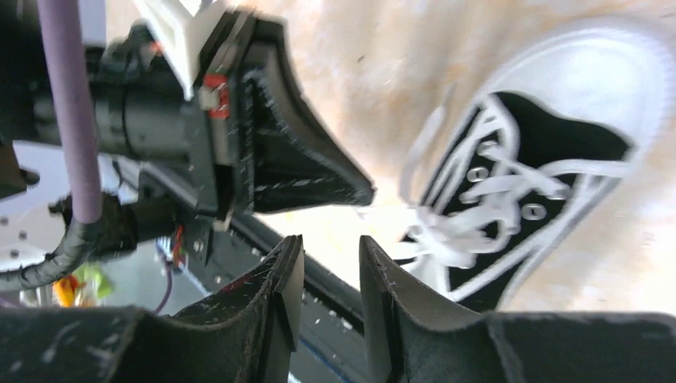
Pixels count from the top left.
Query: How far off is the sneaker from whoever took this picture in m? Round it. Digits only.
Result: 0.17
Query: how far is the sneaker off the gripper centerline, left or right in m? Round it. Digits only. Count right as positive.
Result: 0.12
